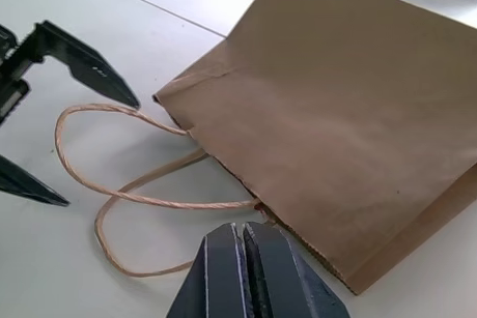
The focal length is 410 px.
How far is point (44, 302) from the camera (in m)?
0.225
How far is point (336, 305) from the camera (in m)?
0.070
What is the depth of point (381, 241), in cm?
20.1
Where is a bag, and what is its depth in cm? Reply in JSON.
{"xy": [363, 112], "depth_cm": 24.1}
